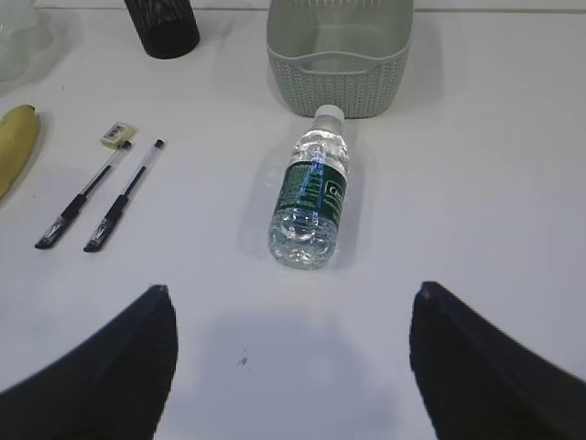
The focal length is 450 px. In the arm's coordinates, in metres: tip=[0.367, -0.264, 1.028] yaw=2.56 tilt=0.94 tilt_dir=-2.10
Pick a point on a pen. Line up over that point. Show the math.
Pen: at (104, 229)
Spot straight below the gripper: (310, 402)
Error right in the image ~ -0.199 m
Error up in the image ~ 0.165 m
Image right, in the arm's axes = (cos(yaw), sin(yaw)) = (cos(2.56), sin(2.56)) = (-0.836, 0.549)
Image up, in the arm's axes = (-sin(yaw), cos(yaw)) = (-0.549, -0.836)
Move = error right * image right + error up * image up = -0.199 * (-0.836, 0.549) + 0.165 * (-0.549, -0.836) = (0.076, -0.247) m
Target = tip + move = (0.367, -0.264) + (0.076, -0.247) = (0.443, -0.511) m
Length of the move = sqrt(0.076**2 + (-0.247)**2) = 0.258 m
Lined up already (within 0.02 m)? 0.258 >= 0.02, so no
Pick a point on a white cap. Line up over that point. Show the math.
White cap: at (326, 110)
Spot straight below the gripper: (310, 402)
Error right in the image ~ 0.028 m
Error up in the image ~ 0.277 m
Image right, in the arm's axes = (cos(yaw), sin(yaw)) = (cos(2.56), sin(2.56)) = (-0.836, 0.549)
Image up, in the arm's axes = (-sin(yaw), cos(yaw)) = (-0.549, -0.836)
Move = error right * image right + error up * image up = 0.028 * (-0.836, 0.549) + 0.277 * (-0.549, -0.836) = (-0.175, -0.216) m
Target = tip + move = (0.367, -0.264) + (-0.175, -0.216) = (0.192, -0.480) m
Length of the move = sqrt((-0.175)**2 + (-0.216)**2) = 0.278 m
Lined up already (within 0.02 m)? 0.278 >= 0.02, so no
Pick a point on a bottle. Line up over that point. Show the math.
Bottle: at (308, 211)
Spot straight below the gripper: (310, 402)
Error right in the image ~ 0.004 m
Error up in the image ~ 0.143 m
Image right, in the arm's axes = (cos(yaw), sin(yaw)) = (cos(2.56), sin(2.56)) = (-0.836, 0.549)
Image up, in the arm's axes = (-sin(yaw), cos(yaw)) = (-0.549, -0.836)
Move = error right * image right + error up * image up = 0.004 * (-0.836, 0.549) + 0.143 * (-0.549, -0.836) = (-0.082, -0.117) m
Target = tip + move = (0.367, -0.264) + (-0.082, -0.117) = (0.285, -0.381) m
Length of the move = sqrt((-0.082)**2 + (-0.117)**2) = 0.143 m
Lined up already (within 0.02 m)? 0.143 >= 0.02, so no
